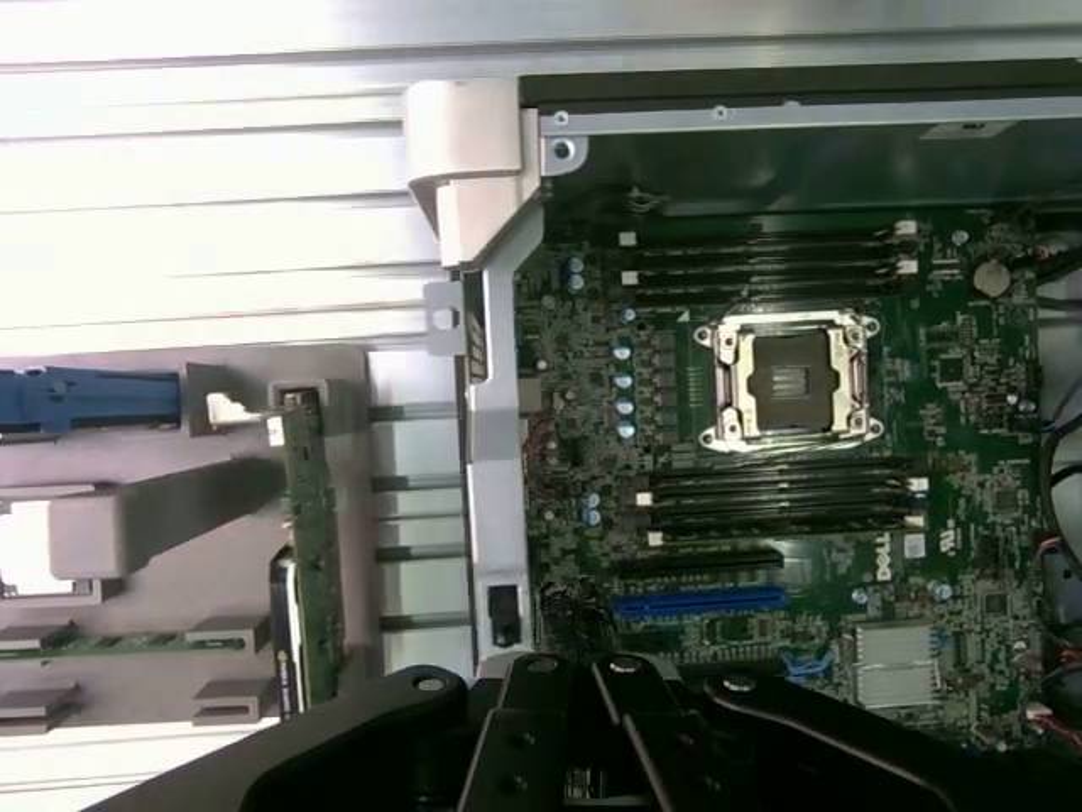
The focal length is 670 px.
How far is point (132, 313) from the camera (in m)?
0.37
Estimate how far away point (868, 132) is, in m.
0.23
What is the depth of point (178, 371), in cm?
32.8
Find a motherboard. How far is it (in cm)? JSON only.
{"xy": [783, 423], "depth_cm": 36.0}
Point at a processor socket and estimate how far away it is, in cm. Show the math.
Location: (790, 379)
Edge pixels: (716, 383), (866, 377)
Span in pixels = √((866 − 716)² + (383 − 377)²) = 150 px
Real span ≈ 8.3 cm
Depth = focal length × real span ÷ span in pixels = 670 × 8.3 ÷ 150 = 37.1 cm
